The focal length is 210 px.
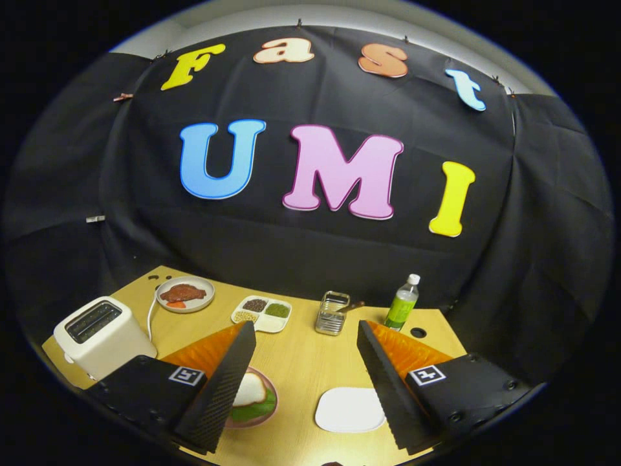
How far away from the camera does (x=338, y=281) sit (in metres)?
0.77

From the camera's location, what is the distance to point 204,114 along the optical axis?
0.63 metres

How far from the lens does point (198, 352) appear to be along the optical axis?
89 millimetres

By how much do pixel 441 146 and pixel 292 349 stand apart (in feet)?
2.95

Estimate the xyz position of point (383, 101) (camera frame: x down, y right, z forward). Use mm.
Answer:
(-549, 259, 591)

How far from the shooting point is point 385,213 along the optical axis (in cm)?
68.9

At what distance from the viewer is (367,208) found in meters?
0.69

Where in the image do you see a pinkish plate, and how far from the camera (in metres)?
[270, 385], 0.311 metres

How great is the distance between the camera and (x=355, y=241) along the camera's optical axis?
0.72 metres

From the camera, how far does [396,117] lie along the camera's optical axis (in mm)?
603

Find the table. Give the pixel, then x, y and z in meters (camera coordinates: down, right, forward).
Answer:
(299, 362), at (0.354, -0.028, 0.417)

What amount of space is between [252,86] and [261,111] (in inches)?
6.27

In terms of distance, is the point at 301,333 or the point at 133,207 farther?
the point at 133,207

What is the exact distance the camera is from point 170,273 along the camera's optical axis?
77.8cm

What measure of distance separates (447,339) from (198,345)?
0.69 meters

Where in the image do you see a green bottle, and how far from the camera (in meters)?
(402, 303), 0.495 meters

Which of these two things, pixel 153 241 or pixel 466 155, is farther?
pixel 153 241

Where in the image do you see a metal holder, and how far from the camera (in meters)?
[332,313], 0.519 meters

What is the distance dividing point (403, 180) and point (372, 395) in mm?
721

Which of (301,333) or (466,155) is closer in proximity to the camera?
(301,333)

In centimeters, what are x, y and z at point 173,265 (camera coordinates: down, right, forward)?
(16.7, -63.7, 83.0)
